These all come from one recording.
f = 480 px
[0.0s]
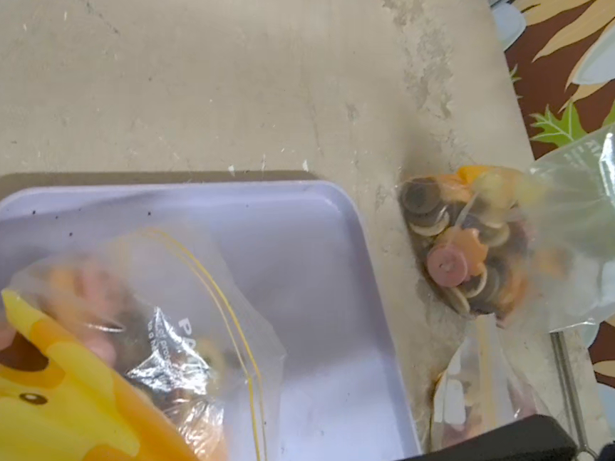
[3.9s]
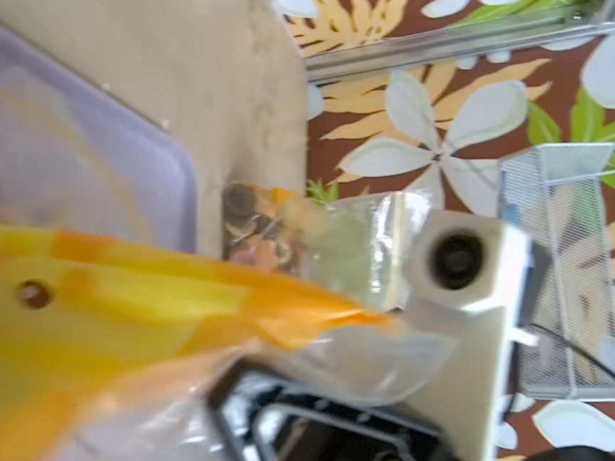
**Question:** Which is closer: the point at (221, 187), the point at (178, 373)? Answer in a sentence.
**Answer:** The point at (178, 373) is closer.

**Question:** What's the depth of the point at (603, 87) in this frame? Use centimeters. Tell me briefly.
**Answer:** 74.9 cm, roughly.

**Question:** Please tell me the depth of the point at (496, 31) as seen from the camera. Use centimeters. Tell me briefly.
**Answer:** 77.7 cm.

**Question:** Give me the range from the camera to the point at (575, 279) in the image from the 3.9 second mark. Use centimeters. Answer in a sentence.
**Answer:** That's 70.7 cm.

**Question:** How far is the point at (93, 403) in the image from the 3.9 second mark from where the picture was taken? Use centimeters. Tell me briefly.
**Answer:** 9.3 cm.

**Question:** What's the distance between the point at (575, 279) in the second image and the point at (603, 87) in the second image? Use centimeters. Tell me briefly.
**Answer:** Just about 24.1 cm.

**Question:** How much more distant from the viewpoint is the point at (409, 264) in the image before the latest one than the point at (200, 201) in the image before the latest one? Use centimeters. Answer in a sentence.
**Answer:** The point at (409, 264) in the image before the latest one is farther by 14.4 cm.

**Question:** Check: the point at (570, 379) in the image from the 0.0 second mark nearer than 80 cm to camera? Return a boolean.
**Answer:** true

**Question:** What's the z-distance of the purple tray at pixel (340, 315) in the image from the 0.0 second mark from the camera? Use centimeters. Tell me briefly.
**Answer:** 35.2 cm, roughly.

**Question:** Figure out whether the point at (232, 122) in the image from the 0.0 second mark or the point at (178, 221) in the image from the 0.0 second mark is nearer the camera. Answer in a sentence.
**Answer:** It looks like the point at (178, 221) in the image from the 0.0 second mark is nearer.

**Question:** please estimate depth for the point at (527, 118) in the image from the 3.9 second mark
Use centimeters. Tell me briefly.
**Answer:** Around 76.5 cm.

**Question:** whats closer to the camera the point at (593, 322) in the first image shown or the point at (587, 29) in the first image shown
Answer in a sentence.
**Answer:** The point at (593, 322) in the first image shown is closest.

